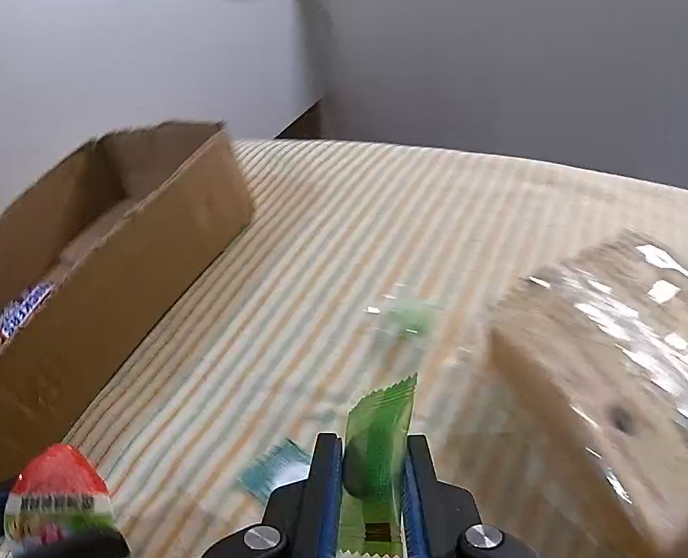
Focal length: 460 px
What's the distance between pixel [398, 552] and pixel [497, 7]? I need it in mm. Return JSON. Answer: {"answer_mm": 682}
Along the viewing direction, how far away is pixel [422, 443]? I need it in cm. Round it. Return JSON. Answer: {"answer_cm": 11}
